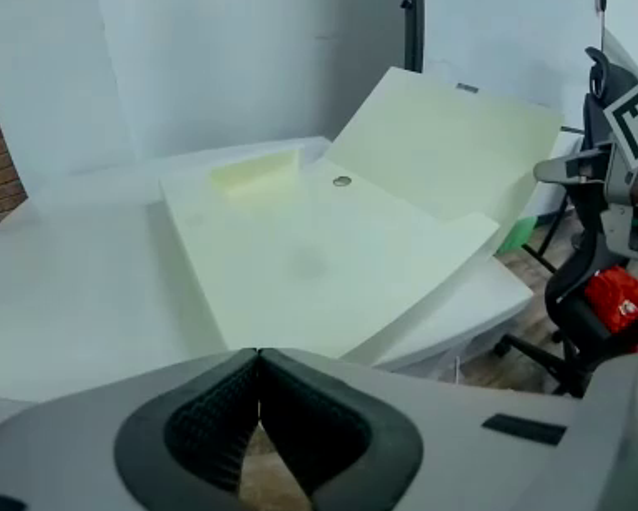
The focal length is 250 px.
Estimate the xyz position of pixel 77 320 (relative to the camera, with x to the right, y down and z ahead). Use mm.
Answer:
(-209, 66, 157)

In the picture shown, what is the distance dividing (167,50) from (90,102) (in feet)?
0.917

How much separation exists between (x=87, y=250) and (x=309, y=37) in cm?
80.6

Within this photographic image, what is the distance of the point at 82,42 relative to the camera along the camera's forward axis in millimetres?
277

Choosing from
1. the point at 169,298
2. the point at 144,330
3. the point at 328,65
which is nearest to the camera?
the point at 144,330

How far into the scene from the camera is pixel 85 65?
1.023ft

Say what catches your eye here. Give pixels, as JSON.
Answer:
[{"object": "folder", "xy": [302, 245]}]

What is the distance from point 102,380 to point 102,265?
14.7 cm

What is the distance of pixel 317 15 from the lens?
22.42 inches

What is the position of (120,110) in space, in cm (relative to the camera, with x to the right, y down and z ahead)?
(-45.3, -34.3, 41.1)

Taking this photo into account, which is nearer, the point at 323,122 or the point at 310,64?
the point at 310,64

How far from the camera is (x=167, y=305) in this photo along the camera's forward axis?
0.189 metres

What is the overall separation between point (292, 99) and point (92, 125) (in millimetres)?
590

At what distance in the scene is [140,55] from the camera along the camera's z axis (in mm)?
459

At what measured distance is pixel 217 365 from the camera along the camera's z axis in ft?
0.292

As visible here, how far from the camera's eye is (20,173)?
0.365 m

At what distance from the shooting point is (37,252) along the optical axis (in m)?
0.212

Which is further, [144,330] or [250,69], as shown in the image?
[250,69]
